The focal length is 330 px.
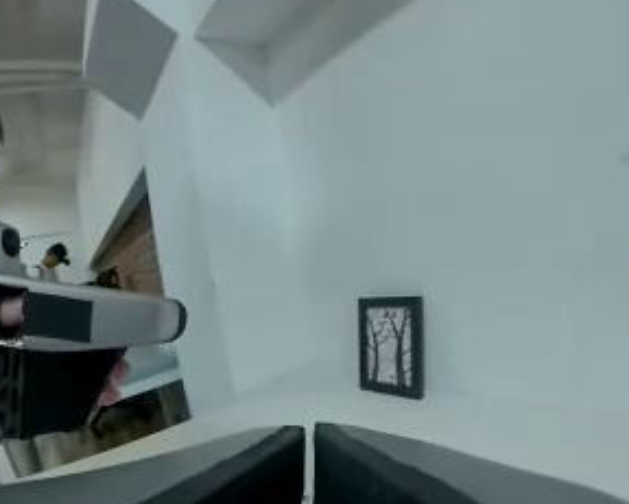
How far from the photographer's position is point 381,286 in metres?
0.530

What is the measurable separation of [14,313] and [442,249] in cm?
44.9

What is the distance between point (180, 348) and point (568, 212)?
0.889 m

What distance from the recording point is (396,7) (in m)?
0.430

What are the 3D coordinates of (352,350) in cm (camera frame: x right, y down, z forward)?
(7.1, 18.2, 59.3)

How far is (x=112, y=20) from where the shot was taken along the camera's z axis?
1.913 ft

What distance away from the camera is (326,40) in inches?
21.52

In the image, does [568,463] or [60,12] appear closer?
[568,463]

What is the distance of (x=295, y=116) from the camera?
63.6cm

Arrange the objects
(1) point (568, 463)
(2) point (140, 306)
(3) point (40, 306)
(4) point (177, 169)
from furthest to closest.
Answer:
(4) point (177, 169), (1) point (568, 463), (2) point (140, 306), (3) point (40, 306)

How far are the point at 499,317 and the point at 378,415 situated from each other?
217 millimetres

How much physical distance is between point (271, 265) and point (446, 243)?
1.121ft

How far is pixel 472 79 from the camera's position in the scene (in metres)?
0.370

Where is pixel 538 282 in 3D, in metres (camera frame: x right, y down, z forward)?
(0.262, 0.034, 0.343)

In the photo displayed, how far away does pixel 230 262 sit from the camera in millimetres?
596

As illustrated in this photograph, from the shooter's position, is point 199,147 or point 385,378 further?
point 199,147

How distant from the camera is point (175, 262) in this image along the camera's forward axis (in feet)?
2.455

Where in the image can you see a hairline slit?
(309, 452)
